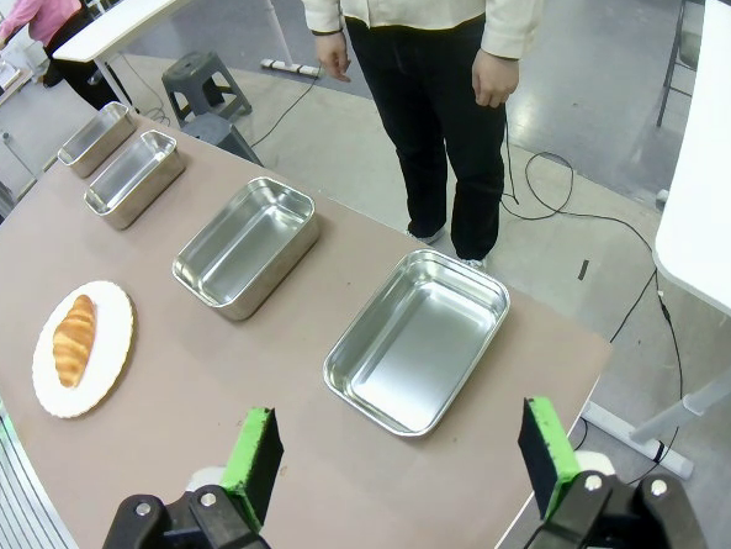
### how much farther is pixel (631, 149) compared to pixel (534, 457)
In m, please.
Approx. 1.588 m

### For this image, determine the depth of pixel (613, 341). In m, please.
Approx. 1.298 m

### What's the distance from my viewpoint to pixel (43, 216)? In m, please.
Approx. 0.796 m

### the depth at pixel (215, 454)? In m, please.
Approx. 0.457 m

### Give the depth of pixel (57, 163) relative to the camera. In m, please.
Approx. 0.907 m

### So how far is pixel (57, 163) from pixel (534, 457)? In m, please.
Approx. 1.192 m

